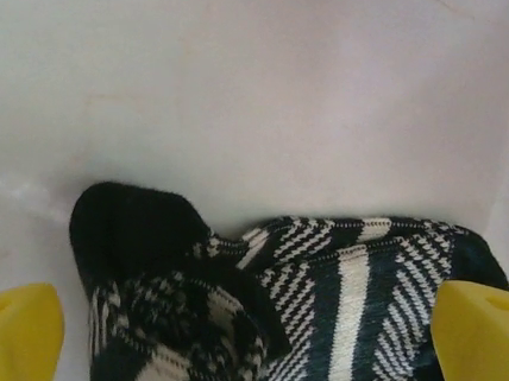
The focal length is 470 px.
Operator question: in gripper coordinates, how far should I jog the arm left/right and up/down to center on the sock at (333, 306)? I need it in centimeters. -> It's 3.2 cm to the right and 5.6 cm down in the gripper's frame.
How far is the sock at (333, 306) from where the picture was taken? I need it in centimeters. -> It's roughly 16.6 cm from the lens.
